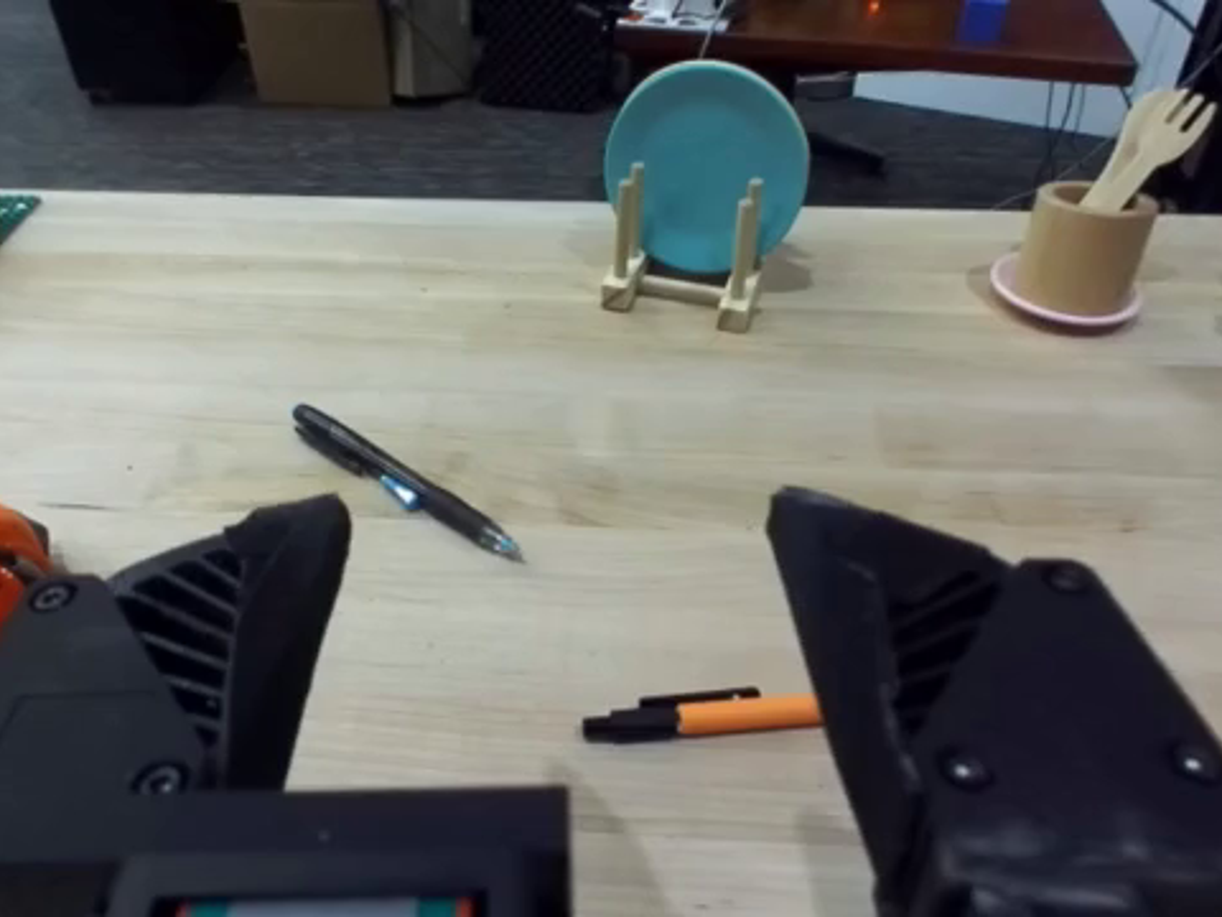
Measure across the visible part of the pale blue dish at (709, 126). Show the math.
Actual size: about 11.4 cm
Edges: (646, 79), (770, 247)
Size in pixels = sqrt((770 - 646)^2 + (247 - 79)^2) = 209 px
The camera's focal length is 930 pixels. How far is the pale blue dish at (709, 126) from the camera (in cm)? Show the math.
Depth = focal length * actual size / size in pixels = 930 * 11.4 / 209 = 50.7 cm
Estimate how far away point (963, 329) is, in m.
0.514
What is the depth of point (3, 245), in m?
0.599
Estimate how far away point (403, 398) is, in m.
0.471
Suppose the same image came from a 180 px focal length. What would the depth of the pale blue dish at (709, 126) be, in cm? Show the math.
Depth = focal length * actual size / size in pixels = 180 * 11.4 / 209 = 9.8 cm
